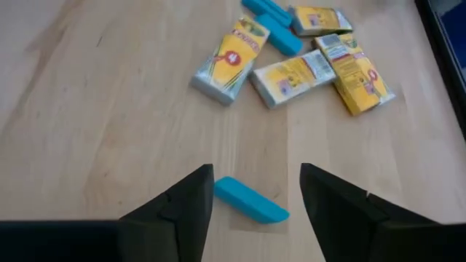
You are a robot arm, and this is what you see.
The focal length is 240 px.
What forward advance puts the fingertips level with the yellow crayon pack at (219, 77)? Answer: Around 0.101 m
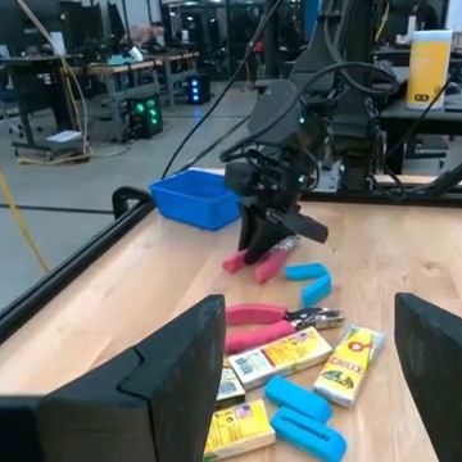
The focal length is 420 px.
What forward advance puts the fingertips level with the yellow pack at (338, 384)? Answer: Around 0.186 m
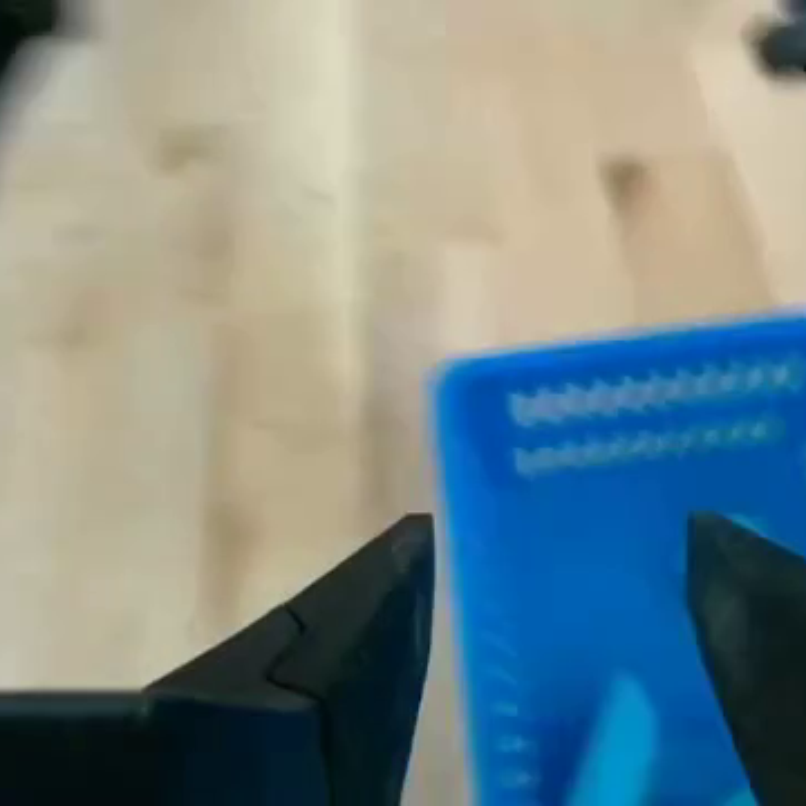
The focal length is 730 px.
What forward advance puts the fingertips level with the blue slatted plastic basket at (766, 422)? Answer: Around 0.088 m
